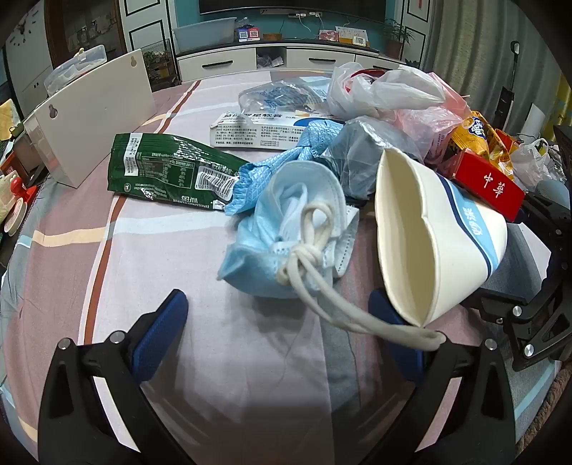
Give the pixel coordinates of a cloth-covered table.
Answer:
[72, 250]

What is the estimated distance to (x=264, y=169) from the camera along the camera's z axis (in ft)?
0.47

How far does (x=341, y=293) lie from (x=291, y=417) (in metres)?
0.07

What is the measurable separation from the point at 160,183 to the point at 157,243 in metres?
0.05

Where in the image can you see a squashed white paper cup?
(429, 243)

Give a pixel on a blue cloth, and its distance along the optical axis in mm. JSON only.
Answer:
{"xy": [300, 150], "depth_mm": 165}

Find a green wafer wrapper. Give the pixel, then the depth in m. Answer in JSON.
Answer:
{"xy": [168, 168], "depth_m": 0.144}

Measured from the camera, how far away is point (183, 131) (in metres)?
0.23

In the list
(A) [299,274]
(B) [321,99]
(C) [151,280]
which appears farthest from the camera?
(B) [321,99]

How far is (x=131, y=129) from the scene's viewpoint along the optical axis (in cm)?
24.1

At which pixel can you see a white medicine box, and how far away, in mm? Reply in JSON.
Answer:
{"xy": [250, 132], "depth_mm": 185}

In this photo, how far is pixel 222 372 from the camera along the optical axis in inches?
3.57

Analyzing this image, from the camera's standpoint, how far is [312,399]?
3.25 inches

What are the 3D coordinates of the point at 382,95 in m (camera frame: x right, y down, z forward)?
(0.071, -0.092, 0.117)

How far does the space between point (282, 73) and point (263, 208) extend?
0.41 metres

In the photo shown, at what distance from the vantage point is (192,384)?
85 mm

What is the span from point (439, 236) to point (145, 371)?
0.12m

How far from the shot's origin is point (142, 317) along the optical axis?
7.6 cm

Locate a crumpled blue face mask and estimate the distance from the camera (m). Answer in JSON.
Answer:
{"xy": [286, 233], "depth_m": 0.086}

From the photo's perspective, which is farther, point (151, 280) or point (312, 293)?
point (151, 280)

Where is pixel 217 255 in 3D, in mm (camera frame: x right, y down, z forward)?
(-37, 15, 131)

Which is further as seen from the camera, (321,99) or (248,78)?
(248,78)

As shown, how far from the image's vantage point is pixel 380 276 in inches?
4.78
